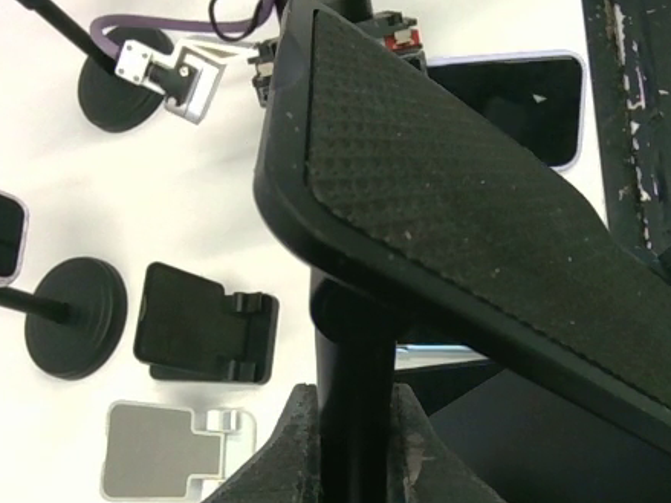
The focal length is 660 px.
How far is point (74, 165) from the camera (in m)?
0.652
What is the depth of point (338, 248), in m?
0.075
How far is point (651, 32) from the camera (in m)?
0.439
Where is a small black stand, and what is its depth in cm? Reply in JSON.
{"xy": [207, 329], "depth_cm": 47.5}
